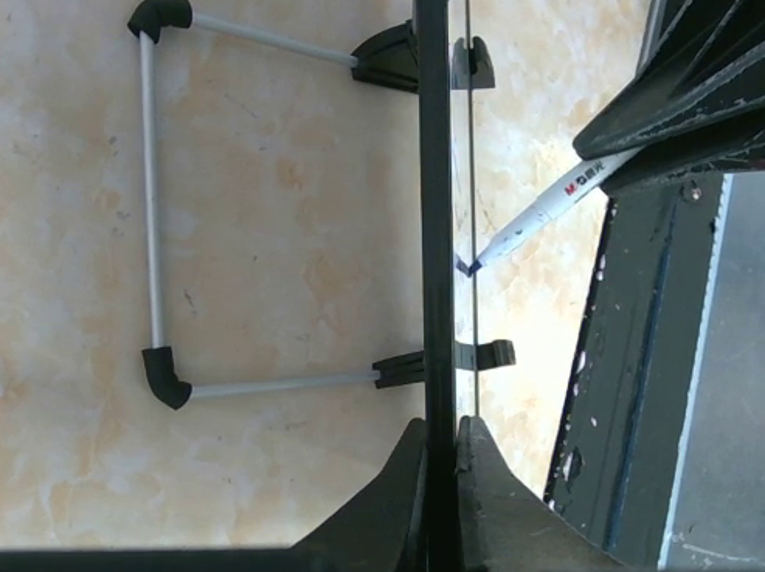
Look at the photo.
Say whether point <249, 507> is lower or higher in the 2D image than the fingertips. Point <249, 507> is lower in the 2D image.
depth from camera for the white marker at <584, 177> The distance from the camera to the white marker at <584, 177> is 224 mm.
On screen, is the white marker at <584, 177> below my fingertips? No.
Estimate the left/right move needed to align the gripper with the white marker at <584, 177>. The sideways correction needed to align the end effector with the white marker at <584, 177> is 46 mm to the right.
